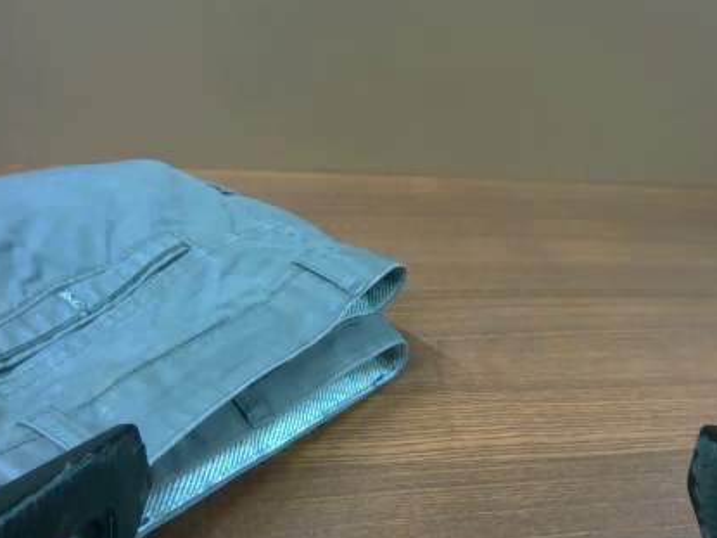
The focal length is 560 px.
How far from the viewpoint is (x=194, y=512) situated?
285 millimetres

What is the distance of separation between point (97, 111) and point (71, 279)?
1.100ft

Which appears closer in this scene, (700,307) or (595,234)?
(700,307)

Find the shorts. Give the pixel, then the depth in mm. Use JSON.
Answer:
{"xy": [97, 341], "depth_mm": 288}

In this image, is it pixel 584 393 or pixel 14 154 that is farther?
pixel 14 154

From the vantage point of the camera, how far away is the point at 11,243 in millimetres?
322

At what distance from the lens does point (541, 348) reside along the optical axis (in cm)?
38.8

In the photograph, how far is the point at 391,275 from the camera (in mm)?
339

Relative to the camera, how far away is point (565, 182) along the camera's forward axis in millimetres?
633

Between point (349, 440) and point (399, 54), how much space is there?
0.39 metres

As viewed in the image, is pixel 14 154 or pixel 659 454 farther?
pixel 14 154

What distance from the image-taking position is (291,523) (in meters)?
0.28

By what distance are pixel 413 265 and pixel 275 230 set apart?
0.15m

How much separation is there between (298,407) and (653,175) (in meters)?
0.54

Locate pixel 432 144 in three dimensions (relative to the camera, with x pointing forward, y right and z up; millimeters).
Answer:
(607, 83, 136)

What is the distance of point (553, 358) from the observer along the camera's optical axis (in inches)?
14.93

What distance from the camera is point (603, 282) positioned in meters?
0.46

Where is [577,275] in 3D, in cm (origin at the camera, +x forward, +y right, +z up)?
(46.9, 19.1, -0.6)
